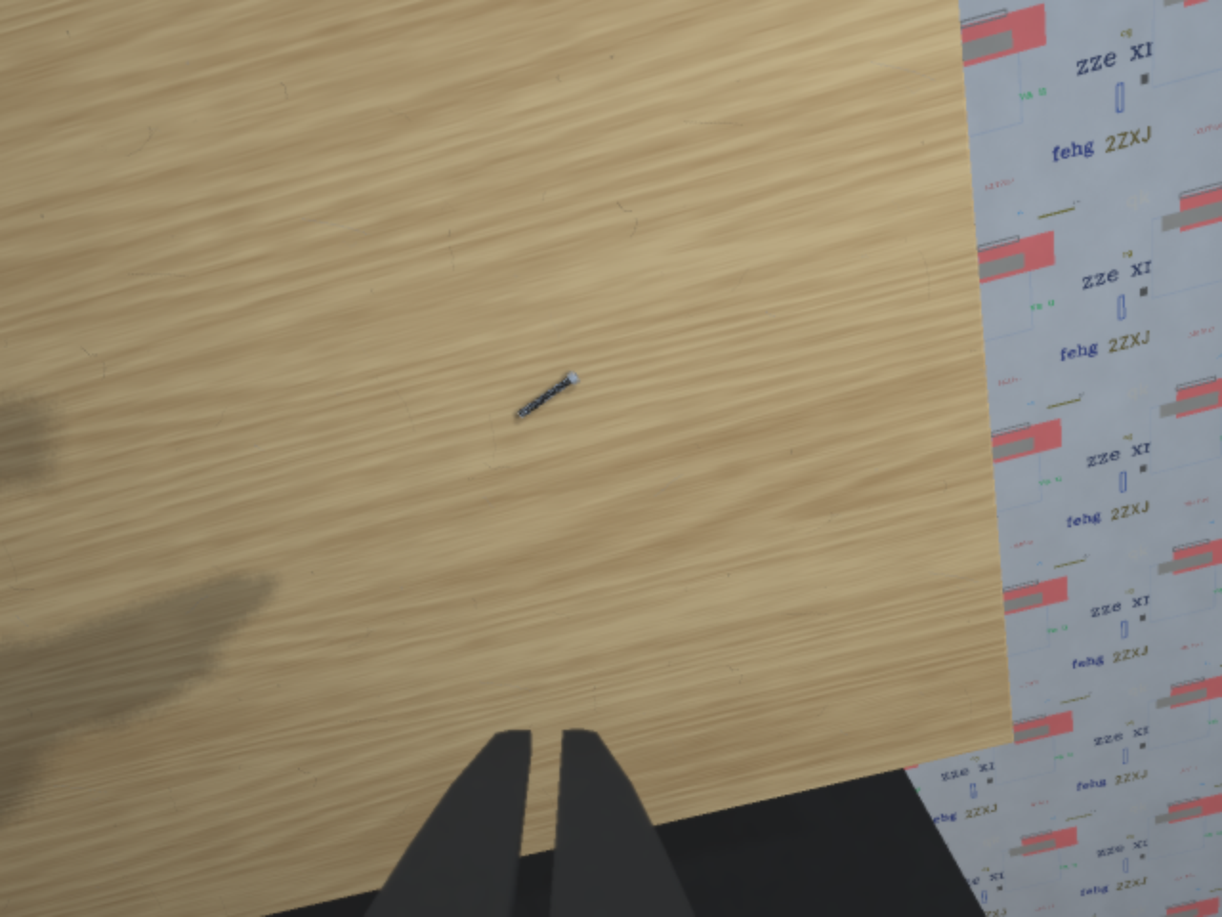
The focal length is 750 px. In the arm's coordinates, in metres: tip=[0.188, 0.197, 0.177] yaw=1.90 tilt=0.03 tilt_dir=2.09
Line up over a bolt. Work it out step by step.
Bolt: pixel (550, 394)
Spot straight below the gripper: (563, 413)
Error right in the image ≈ -0.005 m
Error up in the image ≈ 0.010 m
Image right, in the arm's axes = (cos(yaw), sin(yaw)) = (cos(1.90), sin(1.90)) = (-0.323, 0.946)
Image up, in the arm's axes = (-sin(yaw), cos(yaw)) = (-0.946, -0.323)
Move = error right · image right + error up · image up = -0.005 · (-0.323, 0.946) + 0.010 · (-0.946, -0.323) = (-0.008, -0.008) m
Target = tip + move = (0.188, 0.197) + (-0.008, -0.008) = (0.180, 0.189) m
Distance to move = √((-0.008)² + (-0.008)²) = 0.011 m
Lined up before the move (within 0.02 m)? 0.011 < 0.02, so yes
